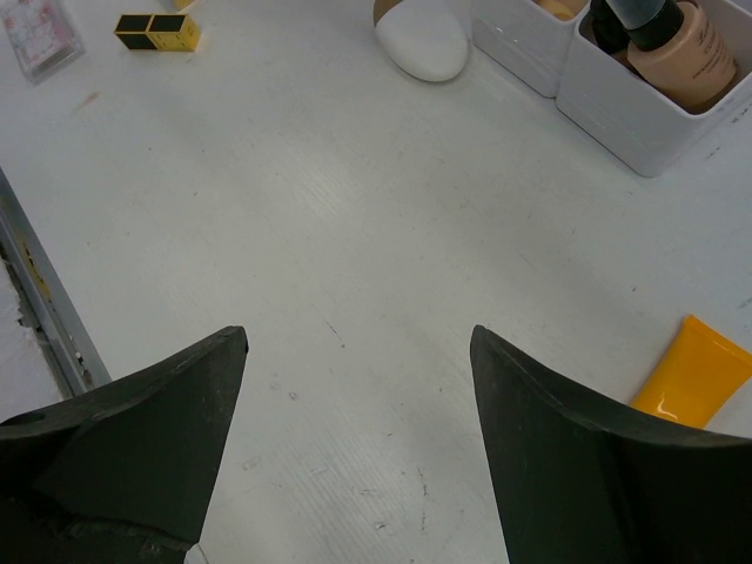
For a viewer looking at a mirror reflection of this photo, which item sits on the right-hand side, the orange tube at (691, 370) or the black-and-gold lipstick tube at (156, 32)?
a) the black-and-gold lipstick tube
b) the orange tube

a)

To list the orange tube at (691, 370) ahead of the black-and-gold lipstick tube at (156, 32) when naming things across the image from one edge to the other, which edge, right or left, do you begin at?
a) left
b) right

b)

